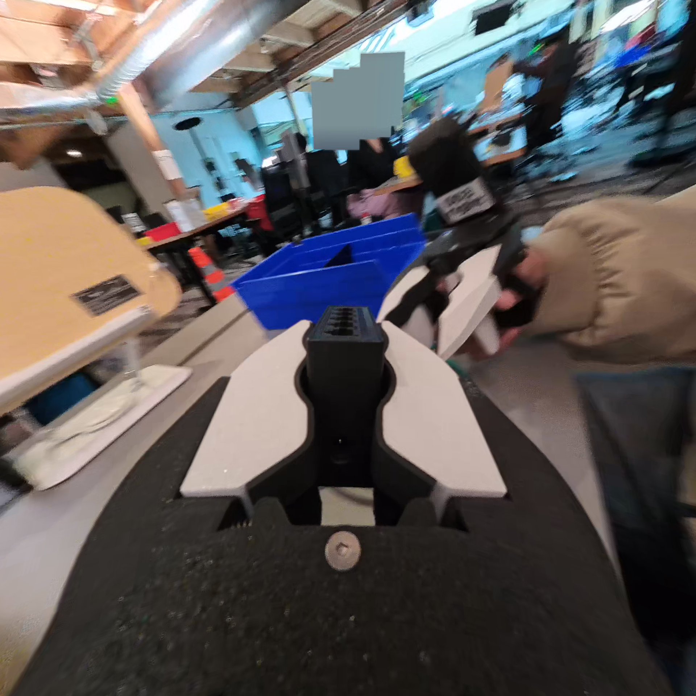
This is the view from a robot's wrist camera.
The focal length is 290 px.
Question: Depth order question: does point (604, 107) come after point (9, 448) going away from the camera? Answer yes or no.
Answer: Yes.

Question: Check whether point (558, 364) lies at a greater depth than point (174, 354). Answer yes or no.
Answer: No.

Question: What is the direct line distance between point (332, 180) and point (9, 448)? In m, please. Just the number.
Answer: 2.91

Question: Give me the range from the camera to point (504, 142). In m, please. Just the number.
Answer: 1.57

Question: Which has the larger distance to the camera, point (332, 180) or point (160, 16)?
Answer: point (160, 16)

